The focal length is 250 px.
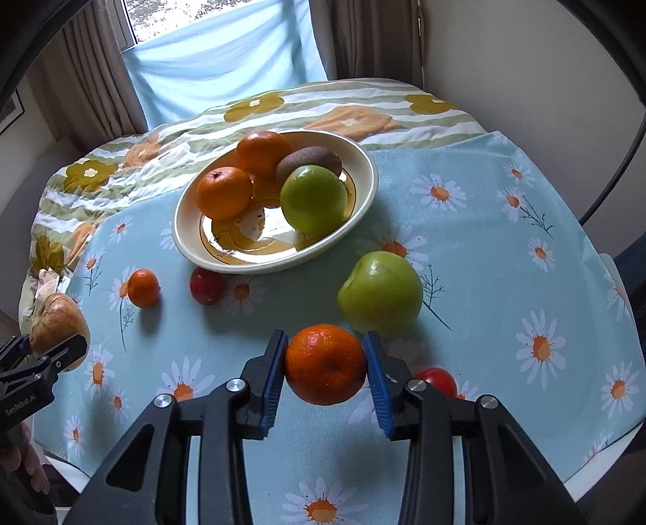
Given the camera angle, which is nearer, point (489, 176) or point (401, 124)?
point (489, 176)

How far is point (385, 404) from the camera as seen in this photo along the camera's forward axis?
0.07 metres

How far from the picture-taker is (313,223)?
18.2cm

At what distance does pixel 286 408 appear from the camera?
0.15m

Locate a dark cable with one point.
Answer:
(618,170)

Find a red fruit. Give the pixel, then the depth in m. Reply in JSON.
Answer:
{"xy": [206, 285], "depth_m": 0.176}

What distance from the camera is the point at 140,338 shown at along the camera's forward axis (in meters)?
0.18

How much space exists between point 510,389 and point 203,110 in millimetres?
1698

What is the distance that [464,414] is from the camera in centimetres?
6.3

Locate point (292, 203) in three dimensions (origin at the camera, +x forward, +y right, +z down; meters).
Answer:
(0.179, -0.024, -0.054)

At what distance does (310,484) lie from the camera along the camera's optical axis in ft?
0.38

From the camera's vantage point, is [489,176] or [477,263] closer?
[477,263]

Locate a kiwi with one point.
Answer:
[308,161]

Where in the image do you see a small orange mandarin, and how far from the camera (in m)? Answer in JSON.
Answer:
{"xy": [324, 363], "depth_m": 0.098}

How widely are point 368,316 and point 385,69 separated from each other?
1472 millimetres

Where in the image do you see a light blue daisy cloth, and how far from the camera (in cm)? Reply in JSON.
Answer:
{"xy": [505, 262], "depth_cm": 18.0}

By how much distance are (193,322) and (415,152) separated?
31.0cm

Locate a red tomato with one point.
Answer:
(437, 382)

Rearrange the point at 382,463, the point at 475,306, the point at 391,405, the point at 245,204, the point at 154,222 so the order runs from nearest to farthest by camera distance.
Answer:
the point at 391,405 → the point at 382,463 → the point at 475,306 → the point at 245,204 → the point at 154,222

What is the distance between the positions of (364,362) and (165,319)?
0.605 feet

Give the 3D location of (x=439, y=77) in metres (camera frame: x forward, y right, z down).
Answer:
(0.846, 0.584, -1.001)

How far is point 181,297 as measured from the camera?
0.660ft

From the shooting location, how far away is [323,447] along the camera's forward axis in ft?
0.43
